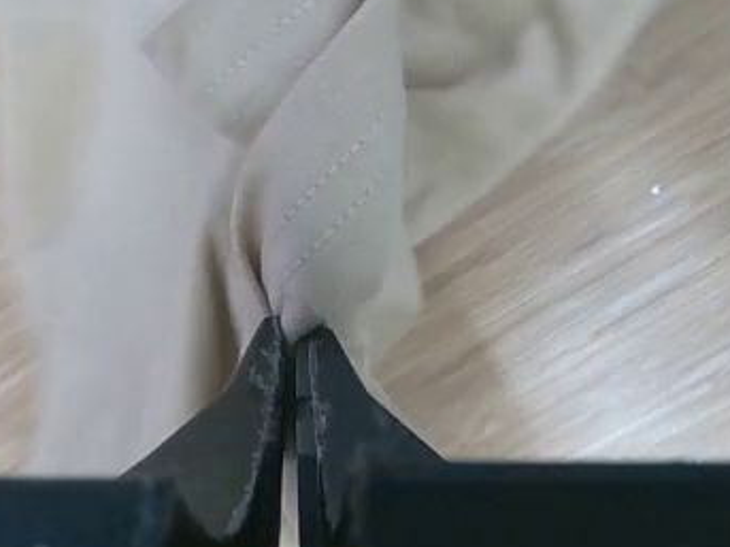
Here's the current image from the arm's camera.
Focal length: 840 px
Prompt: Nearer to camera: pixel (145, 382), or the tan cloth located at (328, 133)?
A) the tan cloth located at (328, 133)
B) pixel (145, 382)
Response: A

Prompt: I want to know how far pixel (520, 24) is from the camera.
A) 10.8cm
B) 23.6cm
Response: B

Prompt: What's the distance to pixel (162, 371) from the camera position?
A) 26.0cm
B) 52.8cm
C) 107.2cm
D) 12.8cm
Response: A

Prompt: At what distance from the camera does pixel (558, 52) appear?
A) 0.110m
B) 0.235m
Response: B

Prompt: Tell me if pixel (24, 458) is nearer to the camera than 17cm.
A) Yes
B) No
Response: B

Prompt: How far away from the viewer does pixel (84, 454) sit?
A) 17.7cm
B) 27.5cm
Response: B

